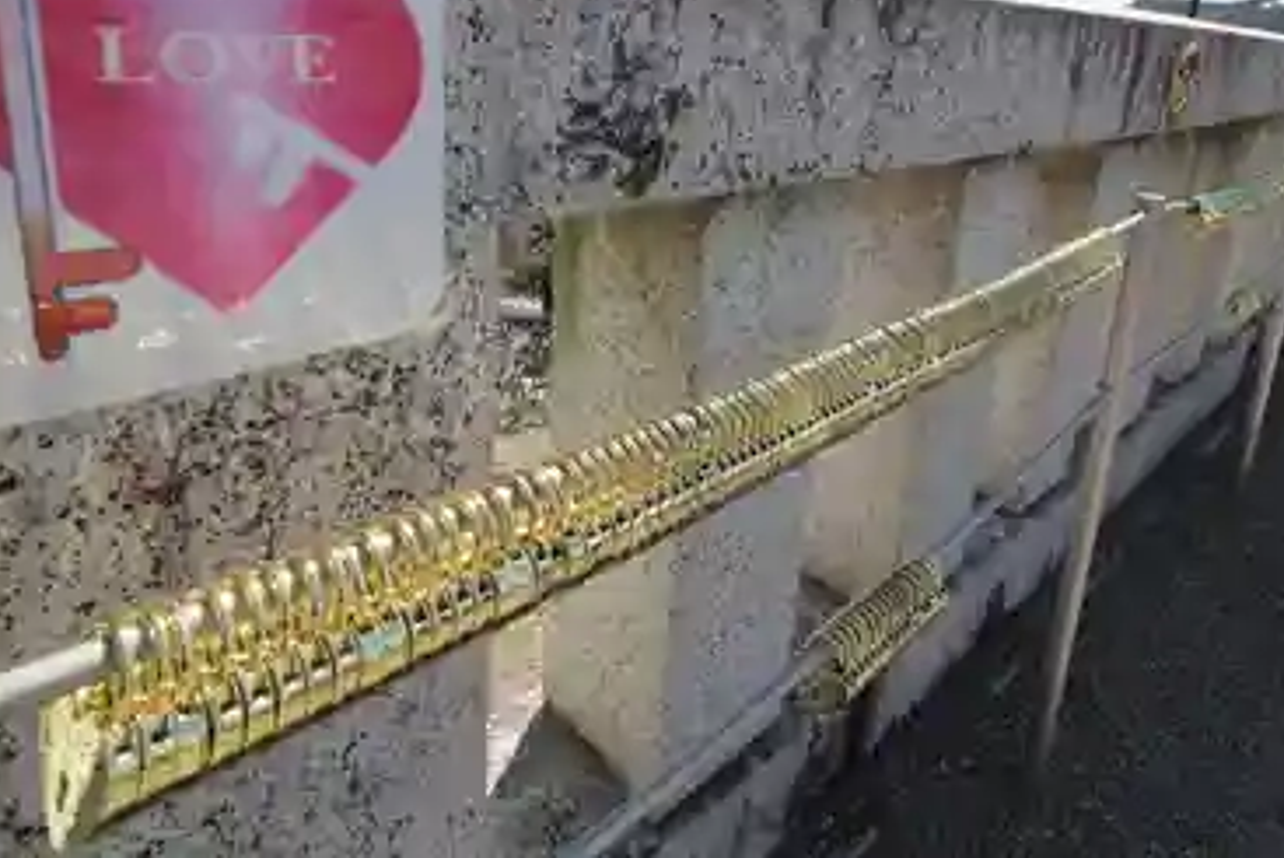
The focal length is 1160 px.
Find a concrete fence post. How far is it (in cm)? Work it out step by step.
Position in the image: (648, 369)
Edges: (648, 782), (704, 208)
Span in pixels = √((704 − 648)² + (782 − 208)²) = 577 px
Physical span ≈ 46.0 cm
Distance from the camera = focal length × physical span / span in pixels = 1160 × 46.0 / 577 = 92.5 cm
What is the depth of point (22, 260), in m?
0.470
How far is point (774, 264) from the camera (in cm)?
91.8
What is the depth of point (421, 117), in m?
0.579
